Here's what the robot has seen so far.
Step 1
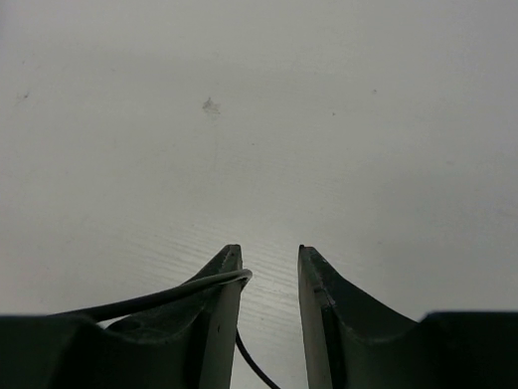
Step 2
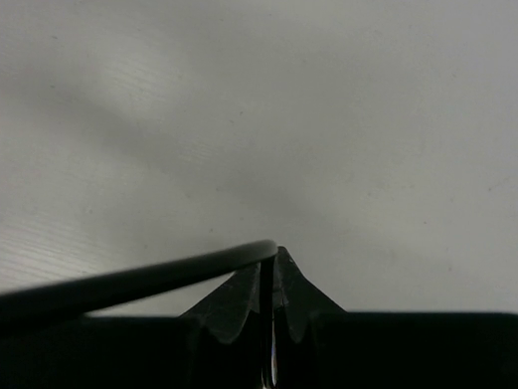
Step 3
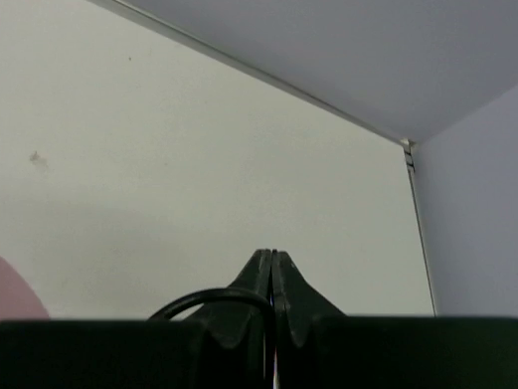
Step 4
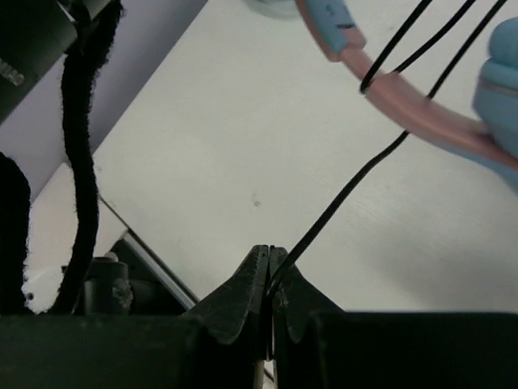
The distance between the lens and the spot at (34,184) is 24.7 inches.
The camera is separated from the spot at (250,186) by 19.7 inches.
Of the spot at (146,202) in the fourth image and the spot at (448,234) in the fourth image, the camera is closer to the spot at (448,234) in the fourth image.
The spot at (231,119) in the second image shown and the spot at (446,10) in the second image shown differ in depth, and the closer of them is the spot at (231,119) in the second image shown.
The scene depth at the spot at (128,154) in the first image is 13.6 inches.
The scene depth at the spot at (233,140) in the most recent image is 20.9 inches.
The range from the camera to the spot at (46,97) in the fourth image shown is 22.2 inches.
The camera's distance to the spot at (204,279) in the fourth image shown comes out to 19.3 inches.
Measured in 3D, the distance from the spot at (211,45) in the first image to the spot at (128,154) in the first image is 5.1 inches.
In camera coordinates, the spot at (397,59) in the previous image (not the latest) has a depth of 25.9 inches.
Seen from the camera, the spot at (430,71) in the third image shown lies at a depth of 26.6 inches.
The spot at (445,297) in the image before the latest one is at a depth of 27.9 inches.
